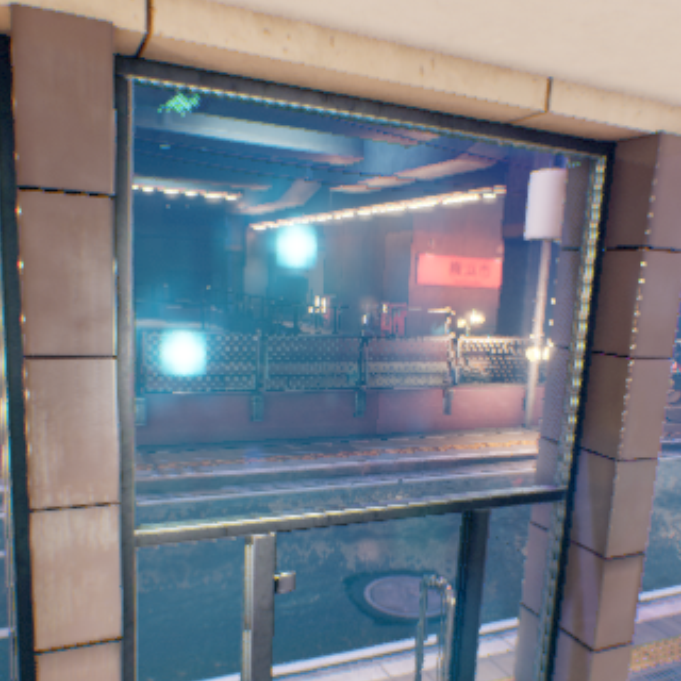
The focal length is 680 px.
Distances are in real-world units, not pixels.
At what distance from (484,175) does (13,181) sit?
2049 centimetres

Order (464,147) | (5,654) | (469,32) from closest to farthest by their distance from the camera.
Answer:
(469,32) → (5,654) → (464,147)

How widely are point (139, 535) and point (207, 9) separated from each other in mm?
2102

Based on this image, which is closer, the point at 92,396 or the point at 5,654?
the point at 92,396

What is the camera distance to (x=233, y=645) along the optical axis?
21.5ft

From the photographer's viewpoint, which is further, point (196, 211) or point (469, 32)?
point (196, 211)

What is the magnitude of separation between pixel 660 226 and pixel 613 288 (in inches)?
15.1

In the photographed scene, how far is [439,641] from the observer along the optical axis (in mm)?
6755

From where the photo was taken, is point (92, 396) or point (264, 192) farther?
point (264, 192)

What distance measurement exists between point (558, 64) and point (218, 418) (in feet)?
37.8

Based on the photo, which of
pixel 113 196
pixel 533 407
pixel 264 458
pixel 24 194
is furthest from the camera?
pixel 533 407

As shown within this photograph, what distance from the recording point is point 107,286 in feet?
8.28

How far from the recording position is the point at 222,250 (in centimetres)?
5762

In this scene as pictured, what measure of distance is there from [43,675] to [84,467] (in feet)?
2.75

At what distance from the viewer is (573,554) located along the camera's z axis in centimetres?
388

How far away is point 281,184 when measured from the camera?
35.7 metres

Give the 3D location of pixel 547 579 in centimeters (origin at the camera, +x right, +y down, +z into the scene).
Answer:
(127, 148, 398)

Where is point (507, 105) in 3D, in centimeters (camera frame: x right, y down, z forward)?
(75, -103, 315)

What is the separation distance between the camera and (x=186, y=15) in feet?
8.49

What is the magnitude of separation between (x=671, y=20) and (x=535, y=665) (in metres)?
3.63

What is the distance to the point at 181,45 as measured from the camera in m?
2.64

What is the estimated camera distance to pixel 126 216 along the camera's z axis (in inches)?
111

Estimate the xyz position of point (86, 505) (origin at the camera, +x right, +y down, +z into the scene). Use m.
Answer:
(-0.96, 0.64, 2.58)
